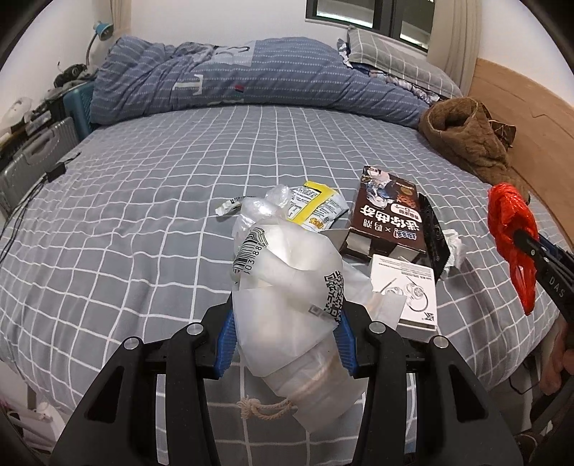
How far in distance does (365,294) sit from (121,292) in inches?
9.21

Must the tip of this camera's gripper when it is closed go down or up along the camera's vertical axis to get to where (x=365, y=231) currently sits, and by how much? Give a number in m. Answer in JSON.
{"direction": "up", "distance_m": 0.039}

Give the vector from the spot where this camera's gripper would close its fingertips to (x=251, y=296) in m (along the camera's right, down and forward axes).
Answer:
(-0.013, -0.010, -0.043)

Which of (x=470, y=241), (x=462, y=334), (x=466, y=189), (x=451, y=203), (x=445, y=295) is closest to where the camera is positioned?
(x=462, y=334)

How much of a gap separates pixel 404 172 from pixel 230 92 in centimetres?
65.5

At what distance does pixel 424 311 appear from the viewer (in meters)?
0.15

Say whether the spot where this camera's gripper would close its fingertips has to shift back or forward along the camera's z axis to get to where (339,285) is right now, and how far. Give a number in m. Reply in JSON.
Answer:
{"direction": "back", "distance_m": 0.035}

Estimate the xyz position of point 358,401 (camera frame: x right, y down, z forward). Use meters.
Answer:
(0.060, 0.135, 0.135)

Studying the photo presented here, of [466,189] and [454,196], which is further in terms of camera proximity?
[466,189]

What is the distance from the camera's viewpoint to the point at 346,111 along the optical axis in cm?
76.4

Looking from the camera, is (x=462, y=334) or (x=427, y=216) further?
(x=427, y=216)

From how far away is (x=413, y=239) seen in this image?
0.21 metres

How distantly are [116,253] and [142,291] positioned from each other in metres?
0.08

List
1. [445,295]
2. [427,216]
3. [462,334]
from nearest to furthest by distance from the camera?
[462,334] → [445,295] → [427,216]

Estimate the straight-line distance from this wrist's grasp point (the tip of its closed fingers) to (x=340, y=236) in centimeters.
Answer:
12.3

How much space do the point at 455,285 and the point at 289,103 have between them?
0.80 metres

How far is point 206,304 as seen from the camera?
191 millimetres

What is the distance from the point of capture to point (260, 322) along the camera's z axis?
0.08 meters

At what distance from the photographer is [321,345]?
87 millimetres

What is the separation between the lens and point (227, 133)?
1.686 ft

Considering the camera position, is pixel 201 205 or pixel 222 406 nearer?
pixel 222 406

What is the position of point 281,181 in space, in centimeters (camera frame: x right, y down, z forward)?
(-0.6, -8.7, 35.1)

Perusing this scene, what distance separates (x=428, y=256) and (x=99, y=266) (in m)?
0.42

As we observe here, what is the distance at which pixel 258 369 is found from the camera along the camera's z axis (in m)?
0.08

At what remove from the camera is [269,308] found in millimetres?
86

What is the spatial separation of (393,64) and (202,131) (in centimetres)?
85.3

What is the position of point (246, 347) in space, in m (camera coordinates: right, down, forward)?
(-0.016, 0.047, 0.083)
